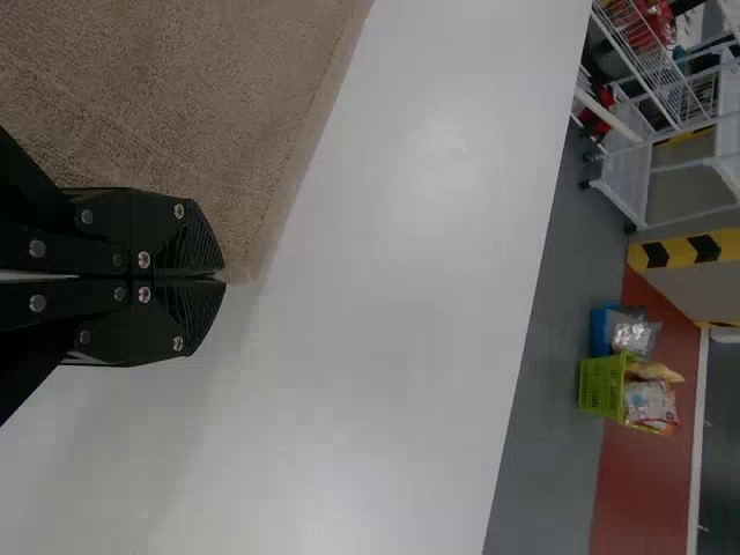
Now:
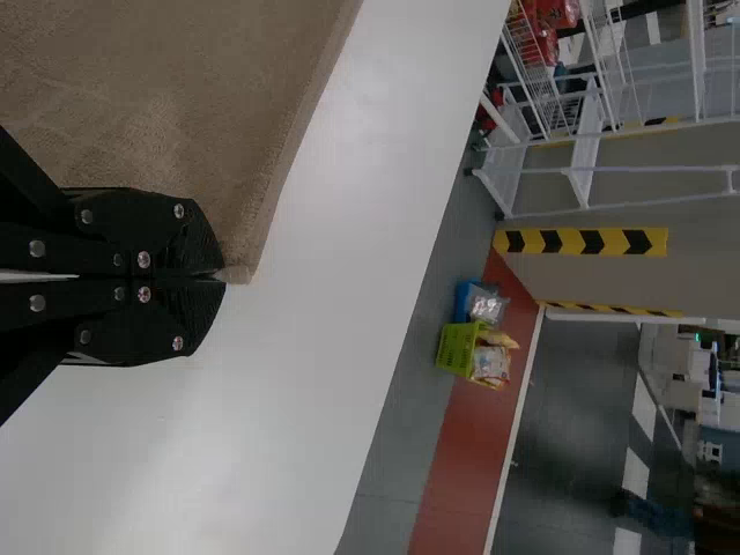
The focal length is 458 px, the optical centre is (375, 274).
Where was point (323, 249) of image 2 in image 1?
[377, 264]
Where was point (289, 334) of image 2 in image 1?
[337, 387]
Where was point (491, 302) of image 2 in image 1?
[638, 328]
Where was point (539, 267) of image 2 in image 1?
[693, 282]
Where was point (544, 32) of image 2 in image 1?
[653, 9]
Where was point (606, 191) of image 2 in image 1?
out of view
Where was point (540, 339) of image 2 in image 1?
[710, 368]
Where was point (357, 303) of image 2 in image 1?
[439, 336]
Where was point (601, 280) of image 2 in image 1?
out of view
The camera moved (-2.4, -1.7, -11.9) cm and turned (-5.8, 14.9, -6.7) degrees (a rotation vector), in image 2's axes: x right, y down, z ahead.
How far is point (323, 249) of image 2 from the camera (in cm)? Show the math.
Same point in image 1: (377, 264)
Lens distortion: small
Corrected for the turn = (377, 264) rotated by (5.8, -14.9, 6.7) degrees = (259, 209)
Parallax in x = 259 - 323 = -64 px
Pixels from centre = 259 - 375 = -116 px
Depth = (focal length * move right - pixels from centre * move ahead) / parallax = (458 * (-2.4) - (-116) * (-11.9)) / (-64) = (-1099.2 - 1380.4) / (-64) = -2479.6 / (-64) = 38.7 cm
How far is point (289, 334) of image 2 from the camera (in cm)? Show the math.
Same point in image 1: (337, 387)
Lens distortion: small
Corrected for the turn = (337, 387) rotated by (5.8, -14.9, 6.7) degrees = (203, 331)
Parallax in x = 203 - 289 = -86 px
Pixels from centre = 203 - 375 = -172 px
Depth = (focal length * move right - pixels from centre * move ahead) / parallax = (458 * (-2.4) - (-172) * (-11.9)) / (-86) = (-1099.2 - 2046.8) / (-86) = -3146 / (-86) = 36.6 cm
